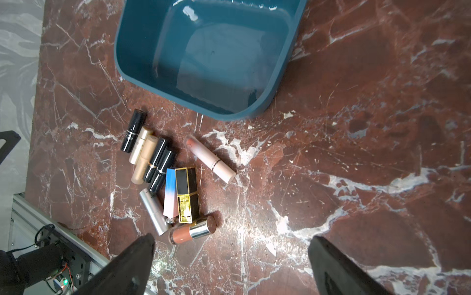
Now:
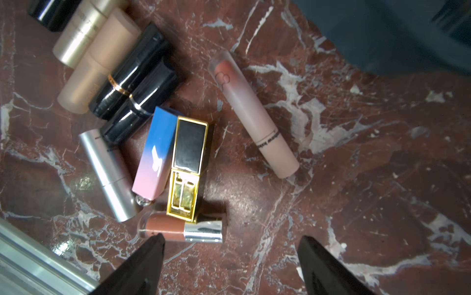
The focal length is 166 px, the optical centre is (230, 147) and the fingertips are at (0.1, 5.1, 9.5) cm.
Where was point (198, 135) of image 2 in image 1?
[184, 174]
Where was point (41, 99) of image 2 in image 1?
[125, 184]
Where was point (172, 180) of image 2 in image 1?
[178, 202]
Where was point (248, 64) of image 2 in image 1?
[202, 135]
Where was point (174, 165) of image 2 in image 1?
[177, 193]
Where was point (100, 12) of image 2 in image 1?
[143, 139]
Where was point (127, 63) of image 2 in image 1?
[154, 154]
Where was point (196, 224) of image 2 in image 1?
[195, 225]
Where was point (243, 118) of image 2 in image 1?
[202, 159]
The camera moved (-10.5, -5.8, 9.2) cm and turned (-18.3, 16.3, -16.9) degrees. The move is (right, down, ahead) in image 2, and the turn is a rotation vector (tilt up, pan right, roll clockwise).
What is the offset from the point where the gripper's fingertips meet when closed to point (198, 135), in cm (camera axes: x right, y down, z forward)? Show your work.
Same point in image 1: (184, 174)
Lens distortion: small
Without the rotation = (184, 174) rotated by (18.3, -16.3, 16.9) degrees = (128, 96)
Disparity in x = 128 - 198 = -70 px
Pixels from centre = 128 - 230 = -102 px
Depth = (focal length * move right - pixels from centre * move ahead) / disparity = (166 * (-10.5) - (-102) * 9.2) / (-70) = (-1743 - (-938.4)) / (-70) = -804.6 / (-70) = 11.5 cm
Right of the camera = (x - centre x) * depth / focal length = (198 - 230) * 11.5 / 166 = -2.2 cm
Down from the camera = (y - centre y) * depth / focal length = (135 - 147) * 11.5 / 166 = -0.8 cm
Offset = (right, down, depth) - fingertips = (-2.2, -0.8, 11.5) - (0.1, 5.1, 9.5) = (-2.3, -5.9, 2.0) cm
Would closing now pinch that exact spot? no
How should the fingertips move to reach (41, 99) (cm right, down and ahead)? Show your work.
Same point in image 1: (125, 184)
Lens distortion: small, but non-square pixels can throw off triangulation
Depth by eye ~ 15.4 cm
Right of the camera ~ -17.6 cm
Down from the camera ~ -4.2 cm
Offset = (right, down, depth) - fingertips = (-17.6, -4.2, 15.4) - (0.1, 5.1, 9.5) = (-17.7, -9.3, 5.9) cm
Would closing now pinch that exact spot? no
